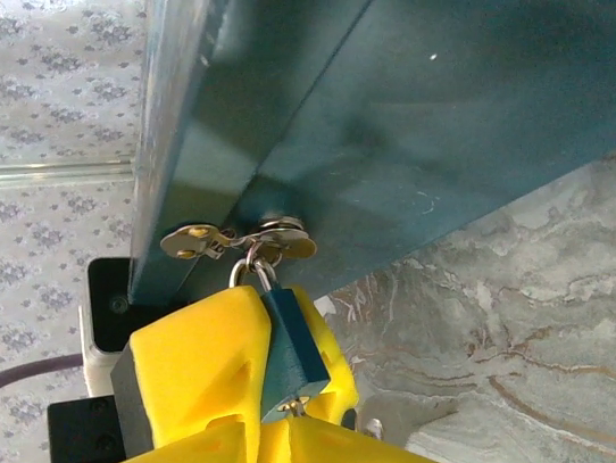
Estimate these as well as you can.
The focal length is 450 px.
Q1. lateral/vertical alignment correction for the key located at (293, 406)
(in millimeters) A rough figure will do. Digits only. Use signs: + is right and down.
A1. 6, -1

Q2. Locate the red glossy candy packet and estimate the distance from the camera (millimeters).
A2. Not found.

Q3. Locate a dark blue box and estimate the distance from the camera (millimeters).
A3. (389, 114), 63 millimeters

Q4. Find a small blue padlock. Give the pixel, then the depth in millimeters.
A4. (292, 341), 98 millimeters

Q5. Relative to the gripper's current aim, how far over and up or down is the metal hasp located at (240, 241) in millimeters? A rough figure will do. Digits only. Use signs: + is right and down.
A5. -7, -33

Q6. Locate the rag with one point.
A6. Can't see any rag.

